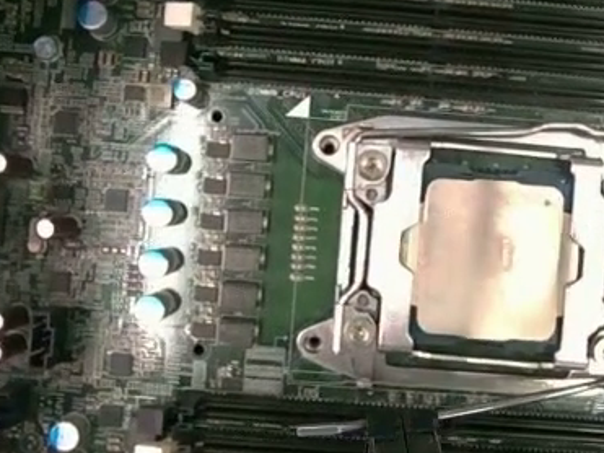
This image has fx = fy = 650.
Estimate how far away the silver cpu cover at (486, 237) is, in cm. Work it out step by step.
Real span ≈ 7.4 cm
Endpoints: (474, 389), (495, 128)
Apparent span = √((495 − 474)² + (389 − 128)²) = 262 px
Depth = focal length × real span / apparent span = 650 × 7.4 / 262 = 18.4 cm
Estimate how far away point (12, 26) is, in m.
0.182
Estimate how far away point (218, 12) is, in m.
0.174
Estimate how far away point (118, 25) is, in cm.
18.3
